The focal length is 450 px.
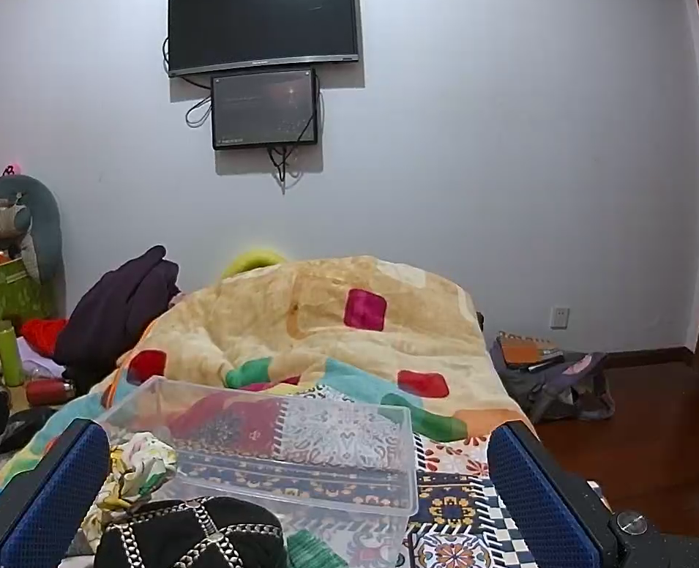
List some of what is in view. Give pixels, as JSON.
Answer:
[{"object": "clear plastic storage box", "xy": [279, 451]}]

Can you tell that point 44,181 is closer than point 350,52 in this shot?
No

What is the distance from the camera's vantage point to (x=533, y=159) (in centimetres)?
169.5

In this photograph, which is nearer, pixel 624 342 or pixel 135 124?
pixel 135 124

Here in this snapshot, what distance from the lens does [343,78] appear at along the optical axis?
5.312 feet

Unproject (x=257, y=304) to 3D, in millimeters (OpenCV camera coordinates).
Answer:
(-195, 44, 947)

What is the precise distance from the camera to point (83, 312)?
0.97m

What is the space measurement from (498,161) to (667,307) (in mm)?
1171

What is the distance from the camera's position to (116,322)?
0.94m

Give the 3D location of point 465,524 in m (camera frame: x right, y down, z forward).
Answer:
(0.105, 0.203, 0.341)

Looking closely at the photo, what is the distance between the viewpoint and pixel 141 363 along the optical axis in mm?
817

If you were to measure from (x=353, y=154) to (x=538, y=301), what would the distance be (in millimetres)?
989

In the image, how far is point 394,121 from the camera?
166.1 centimetres

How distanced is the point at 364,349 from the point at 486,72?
1348 mm

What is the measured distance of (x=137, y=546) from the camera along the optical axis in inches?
7.76

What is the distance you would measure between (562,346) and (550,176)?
0.76 m

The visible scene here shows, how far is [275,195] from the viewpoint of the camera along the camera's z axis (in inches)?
68.10

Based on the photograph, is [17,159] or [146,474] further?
[17,159]
